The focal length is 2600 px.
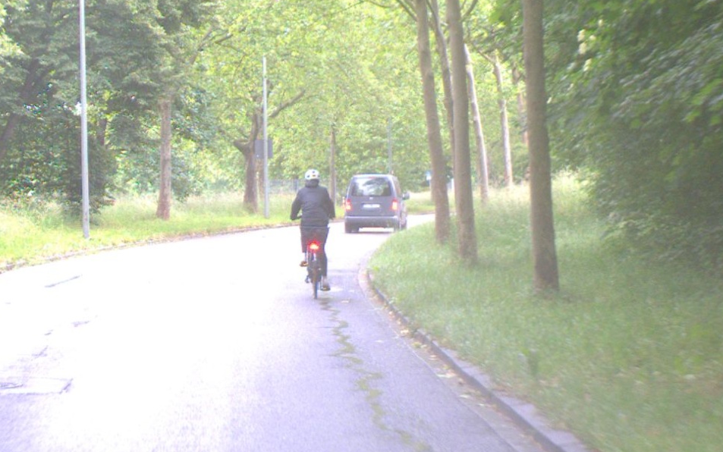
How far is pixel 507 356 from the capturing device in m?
20.5

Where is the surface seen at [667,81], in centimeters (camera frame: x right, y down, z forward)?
(284, -134, 2437)

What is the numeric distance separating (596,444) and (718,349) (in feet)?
16.8

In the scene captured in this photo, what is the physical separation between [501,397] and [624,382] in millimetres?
1439

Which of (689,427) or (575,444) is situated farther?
(575,444)

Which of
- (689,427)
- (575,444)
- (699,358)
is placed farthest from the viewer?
(699,358)

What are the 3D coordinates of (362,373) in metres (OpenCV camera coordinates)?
(0.01, 1.22, 21.71)

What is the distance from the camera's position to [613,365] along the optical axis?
1882 centimetres

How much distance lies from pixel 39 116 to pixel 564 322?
188 feet

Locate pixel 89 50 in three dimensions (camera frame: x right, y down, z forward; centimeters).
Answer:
(-802, -514, 7642)

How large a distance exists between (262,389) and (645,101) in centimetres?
905

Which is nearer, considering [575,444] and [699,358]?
[575,444]

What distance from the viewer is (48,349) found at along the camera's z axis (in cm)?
2478

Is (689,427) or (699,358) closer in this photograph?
(689,427)

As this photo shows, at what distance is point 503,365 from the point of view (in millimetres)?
20301

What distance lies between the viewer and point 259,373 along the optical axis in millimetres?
21444

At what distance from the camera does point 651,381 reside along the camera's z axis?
58.6ft

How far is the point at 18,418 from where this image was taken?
17.4 m

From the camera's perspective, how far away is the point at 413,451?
15317 mm

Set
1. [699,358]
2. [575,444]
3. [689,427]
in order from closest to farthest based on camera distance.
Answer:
[689,427] → [575,444] → [699,358]

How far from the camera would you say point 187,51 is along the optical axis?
77.4m

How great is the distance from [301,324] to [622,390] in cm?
1337

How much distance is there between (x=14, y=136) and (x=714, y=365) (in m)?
62.7
